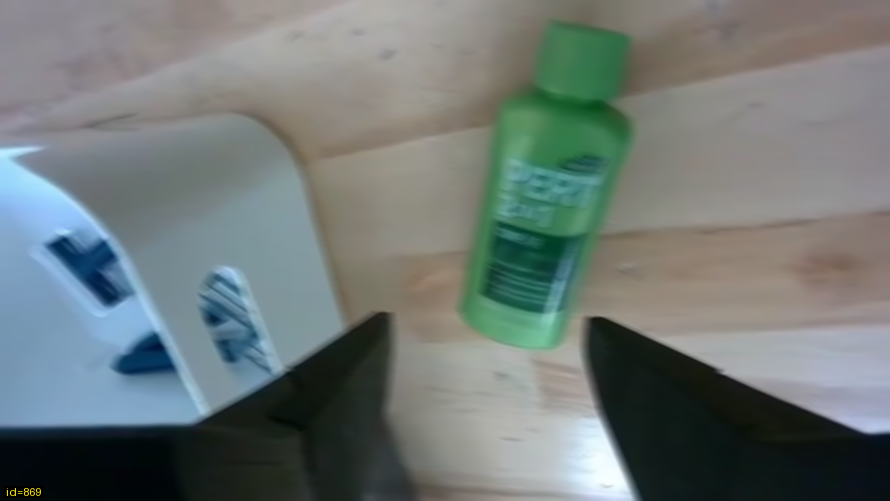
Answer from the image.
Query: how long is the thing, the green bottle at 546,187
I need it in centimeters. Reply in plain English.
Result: I'd say 9.6 centimeters.
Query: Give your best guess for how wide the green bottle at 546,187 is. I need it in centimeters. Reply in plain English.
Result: 3.5 centimeters
